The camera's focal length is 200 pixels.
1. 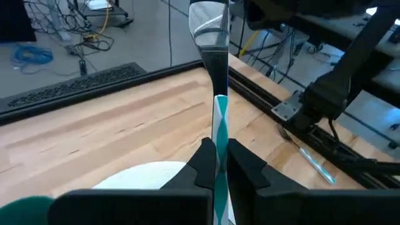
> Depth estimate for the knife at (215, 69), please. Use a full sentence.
The knife at (215, 69) sits 10.7 centimetres from the camera.
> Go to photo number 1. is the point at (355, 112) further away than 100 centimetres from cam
yes
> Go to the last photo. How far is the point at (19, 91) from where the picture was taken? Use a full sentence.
The point at (19, 91) lies at roughly 149.3 centimetres from the camera.
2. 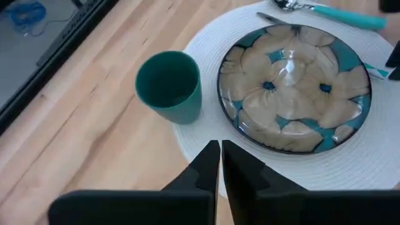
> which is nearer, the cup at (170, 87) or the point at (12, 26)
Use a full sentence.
Checking the cup at (170, 87) against the point at (12, 26), the one with less depth is the cup at (170, 87).
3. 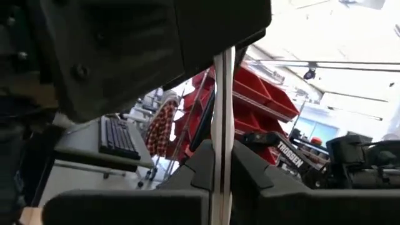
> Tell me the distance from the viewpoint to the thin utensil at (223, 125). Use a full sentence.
The picture puts the thin utensil at (223, 125) at a depth of 8.9 centimetres.
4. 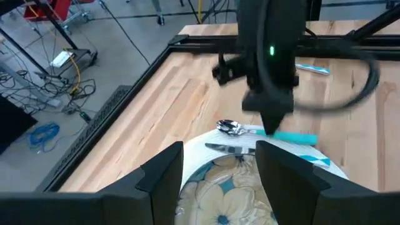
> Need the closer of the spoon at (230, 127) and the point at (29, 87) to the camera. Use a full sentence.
Of the spoon at (230, 127) and the point at (29, 87), nearest the camera position is the spoon at (230, 127).
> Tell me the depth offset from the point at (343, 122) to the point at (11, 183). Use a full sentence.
Relative to the point at (343, 122), the point at (11, 183) is further back by 125.6 centimetres.
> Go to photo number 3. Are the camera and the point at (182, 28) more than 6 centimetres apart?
yes
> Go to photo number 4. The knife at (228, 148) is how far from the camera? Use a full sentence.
Judging by eye, the knife at (228, 148) is 41.1 centimetres from the camera.
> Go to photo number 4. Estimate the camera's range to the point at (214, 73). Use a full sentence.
The point at (214, 73) has a depth from the camera of 29.9 centimetres.
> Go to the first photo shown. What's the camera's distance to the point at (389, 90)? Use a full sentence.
The range from the camera to the point at (389, 90) is 61.1 centimetres.
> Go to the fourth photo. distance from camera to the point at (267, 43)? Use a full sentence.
Looking through the camera, the point at (267, 43) is about 19.0 centimetres away.
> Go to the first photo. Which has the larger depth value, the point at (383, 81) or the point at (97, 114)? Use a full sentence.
Between the point at (383, 81) and the point at (97, 114), the greater distance from the camera belongs to the point at (383, 81).
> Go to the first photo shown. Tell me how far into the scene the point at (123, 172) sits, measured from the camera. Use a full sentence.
The distance from the camera to the point at (123, 172) is 36.1 centimetres.
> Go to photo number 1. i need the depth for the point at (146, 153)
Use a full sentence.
Along the camera's viewing axis, the point at (146, 153) is 40.3 centimetres out.
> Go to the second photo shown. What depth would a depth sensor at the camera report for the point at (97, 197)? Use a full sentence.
The range from the camera to the point at (97, 197) is 3.4 centimetres.
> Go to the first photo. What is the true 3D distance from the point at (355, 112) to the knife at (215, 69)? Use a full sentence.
A straight line from the point at (355, 112) to the knife at (215, 69) would be 279.7 centimetres long.
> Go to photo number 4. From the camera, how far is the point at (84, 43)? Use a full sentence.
Along the camera's viewing axis, the point at (84, 43) is 326.6 centimetres out.
